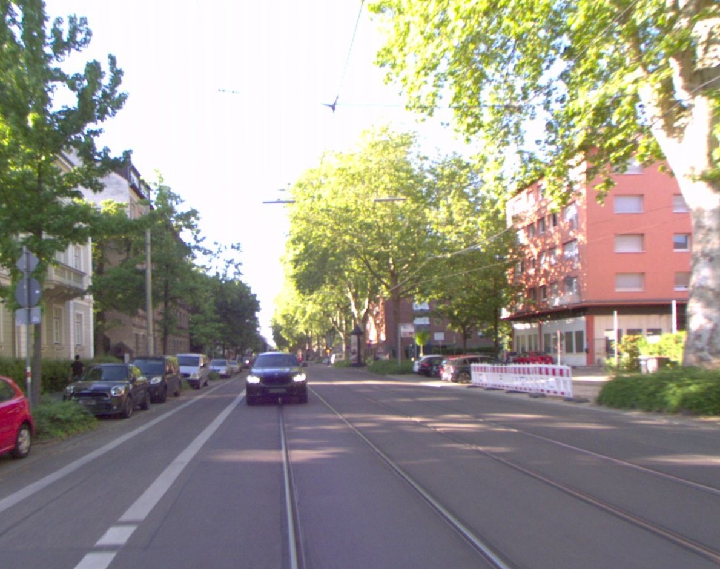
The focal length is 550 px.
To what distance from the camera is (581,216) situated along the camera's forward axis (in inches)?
1751

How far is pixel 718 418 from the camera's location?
513 inches

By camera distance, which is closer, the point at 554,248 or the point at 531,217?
the point at 554,248

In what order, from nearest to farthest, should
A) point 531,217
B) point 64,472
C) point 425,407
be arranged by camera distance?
point 64,472 < point 425,407 < point 531,217

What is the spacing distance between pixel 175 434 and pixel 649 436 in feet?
31.9

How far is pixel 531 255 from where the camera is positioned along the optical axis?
2048 inches

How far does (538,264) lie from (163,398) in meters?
38.9

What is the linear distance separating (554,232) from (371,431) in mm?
39692

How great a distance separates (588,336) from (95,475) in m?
40.9

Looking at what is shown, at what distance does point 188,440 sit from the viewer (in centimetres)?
1053

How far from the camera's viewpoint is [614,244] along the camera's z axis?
43.7m

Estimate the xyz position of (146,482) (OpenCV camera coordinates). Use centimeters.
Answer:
(-295, 269, 690)

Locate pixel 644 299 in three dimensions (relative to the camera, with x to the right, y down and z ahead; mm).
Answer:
(19636, 1494, 43652)

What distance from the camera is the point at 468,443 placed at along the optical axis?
10.4m

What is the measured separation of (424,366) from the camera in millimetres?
37999

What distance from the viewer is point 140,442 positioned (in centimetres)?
1037

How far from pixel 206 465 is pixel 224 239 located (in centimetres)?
5084

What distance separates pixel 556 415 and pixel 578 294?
30813mm

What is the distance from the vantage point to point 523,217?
177 feet

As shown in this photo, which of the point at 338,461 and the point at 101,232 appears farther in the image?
the point at 101,232

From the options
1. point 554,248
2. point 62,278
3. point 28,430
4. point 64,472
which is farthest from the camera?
point 554,248

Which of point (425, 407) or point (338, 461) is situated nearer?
point (338, 461)

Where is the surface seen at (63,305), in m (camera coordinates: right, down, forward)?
(-14.91, 0.94, 25.63)
